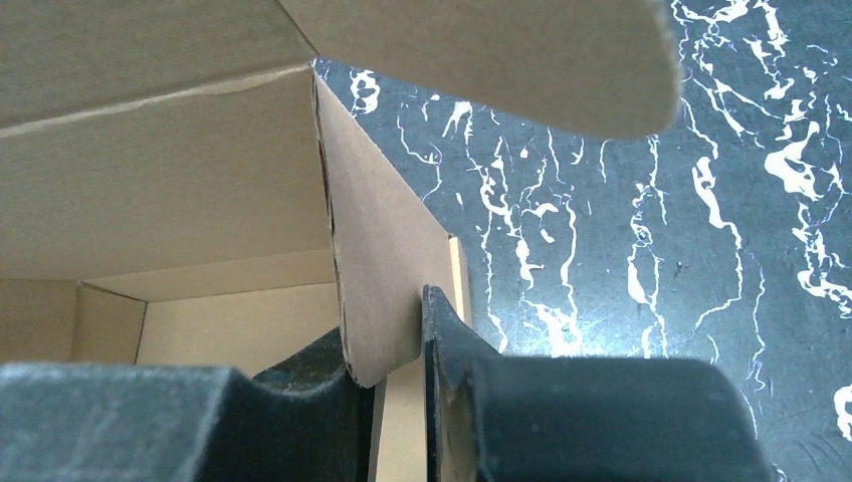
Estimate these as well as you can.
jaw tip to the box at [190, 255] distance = 5 inches
